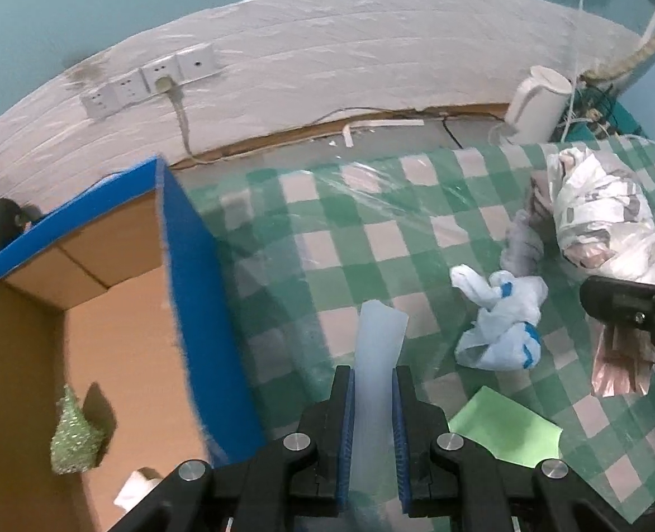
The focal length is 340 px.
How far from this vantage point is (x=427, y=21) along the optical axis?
2.070 ft

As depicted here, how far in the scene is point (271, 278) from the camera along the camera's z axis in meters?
0.268

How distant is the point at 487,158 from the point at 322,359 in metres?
0.262

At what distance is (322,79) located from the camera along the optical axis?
2.454 ft

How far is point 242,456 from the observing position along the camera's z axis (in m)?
0.148

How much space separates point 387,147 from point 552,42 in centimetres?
60.6

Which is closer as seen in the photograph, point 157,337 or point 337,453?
point 337,453

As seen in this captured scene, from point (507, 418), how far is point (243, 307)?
0.222m

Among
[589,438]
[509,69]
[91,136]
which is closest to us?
[589,438]

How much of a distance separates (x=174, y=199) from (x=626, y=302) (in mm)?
250

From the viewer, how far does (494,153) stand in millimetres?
321

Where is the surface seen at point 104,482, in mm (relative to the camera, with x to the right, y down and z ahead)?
(-199, 177, 204)

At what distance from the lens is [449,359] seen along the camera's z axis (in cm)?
24.2

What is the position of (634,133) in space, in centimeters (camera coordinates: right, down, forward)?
(101.6, -48.4, 74.6)

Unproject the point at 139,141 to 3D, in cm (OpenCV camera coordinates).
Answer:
(-49.6, -32.6, 75.8)

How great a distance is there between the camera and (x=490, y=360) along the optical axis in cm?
20.3

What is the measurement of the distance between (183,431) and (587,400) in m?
0.336

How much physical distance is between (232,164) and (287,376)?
75.4 cm

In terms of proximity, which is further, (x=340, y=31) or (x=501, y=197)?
(x=340, y=31)

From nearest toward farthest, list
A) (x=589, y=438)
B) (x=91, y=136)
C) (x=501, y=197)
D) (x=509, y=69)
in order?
1. (x=589, y=438)
2. (x=501, y=197)
3. (x=91, y=136)
4. (x=509, y=69)

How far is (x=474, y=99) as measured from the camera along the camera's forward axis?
2.824ft

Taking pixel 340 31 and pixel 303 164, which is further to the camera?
pixel 303 164

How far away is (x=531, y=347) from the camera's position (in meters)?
0.186
